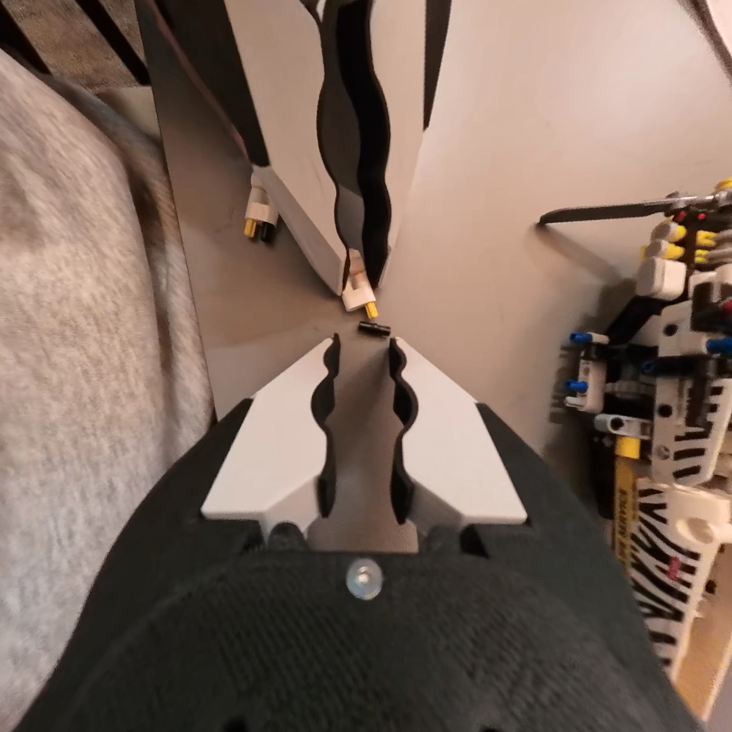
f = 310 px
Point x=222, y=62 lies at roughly 8.1 cm from the camera.
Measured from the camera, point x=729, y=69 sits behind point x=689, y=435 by 5.5 cm.
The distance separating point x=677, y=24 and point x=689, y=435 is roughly 21.9 cm.
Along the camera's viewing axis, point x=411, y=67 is 10.5 cm out.
